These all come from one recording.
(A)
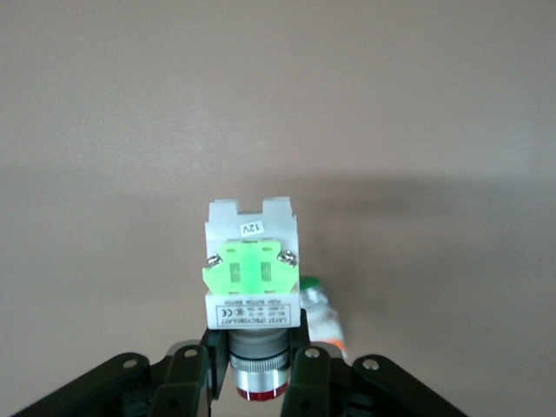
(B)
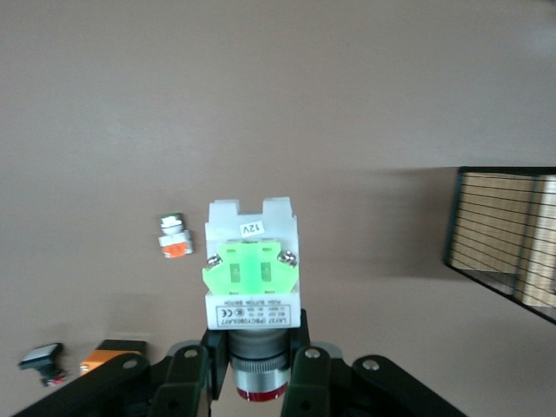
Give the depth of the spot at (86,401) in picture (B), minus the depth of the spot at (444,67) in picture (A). -15.9 centimeters
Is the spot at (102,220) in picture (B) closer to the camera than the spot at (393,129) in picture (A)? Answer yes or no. no
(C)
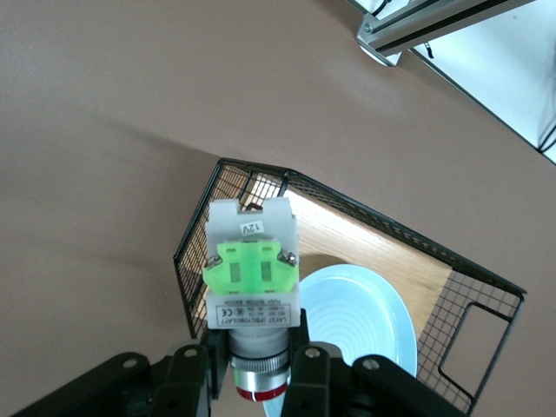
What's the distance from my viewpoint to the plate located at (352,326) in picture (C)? approx. 37.4 centimeters
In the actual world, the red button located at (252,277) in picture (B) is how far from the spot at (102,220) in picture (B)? approx. 46.2 centimeters
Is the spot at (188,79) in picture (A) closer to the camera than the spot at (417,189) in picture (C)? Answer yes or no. yes
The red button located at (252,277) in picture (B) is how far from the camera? approx. 13.0 centimeters
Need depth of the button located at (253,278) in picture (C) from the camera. approx. 12.9 centimeters
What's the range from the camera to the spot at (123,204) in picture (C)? approx. 42.9 centimeters
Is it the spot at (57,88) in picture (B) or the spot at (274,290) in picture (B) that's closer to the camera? the spot at (274,290) in picture (B)
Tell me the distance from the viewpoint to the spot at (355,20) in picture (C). approx. 49.1 centimeters
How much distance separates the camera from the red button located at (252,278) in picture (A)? approx. 12.9 centimeters
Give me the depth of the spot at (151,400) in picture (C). approx. 10.6 centimeters
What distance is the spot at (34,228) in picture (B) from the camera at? approx. 50.9 centimeters
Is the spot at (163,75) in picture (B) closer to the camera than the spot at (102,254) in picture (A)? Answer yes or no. no
